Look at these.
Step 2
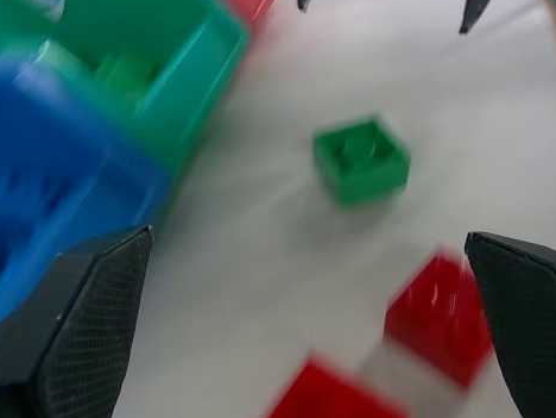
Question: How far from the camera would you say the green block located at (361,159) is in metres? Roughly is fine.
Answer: approximately 0.20 metres

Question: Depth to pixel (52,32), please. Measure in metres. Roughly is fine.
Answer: approximately 0.29 metres

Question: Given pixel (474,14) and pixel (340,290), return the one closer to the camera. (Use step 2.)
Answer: pixel (340,290)

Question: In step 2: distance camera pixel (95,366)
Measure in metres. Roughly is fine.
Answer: approximately 0.07 metres

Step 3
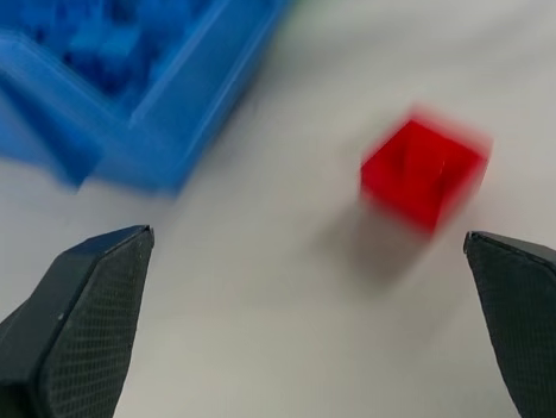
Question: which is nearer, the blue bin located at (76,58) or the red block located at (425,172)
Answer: the red block

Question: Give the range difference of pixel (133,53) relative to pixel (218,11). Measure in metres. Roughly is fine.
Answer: approximately 0.03 metres

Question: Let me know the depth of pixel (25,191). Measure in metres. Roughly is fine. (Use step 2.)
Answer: approximately 0.19 metres

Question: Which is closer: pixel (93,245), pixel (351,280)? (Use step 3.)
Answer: pixel (93,245)

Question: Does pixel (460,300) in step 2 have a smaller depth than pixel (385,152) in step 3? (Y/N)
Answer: Y

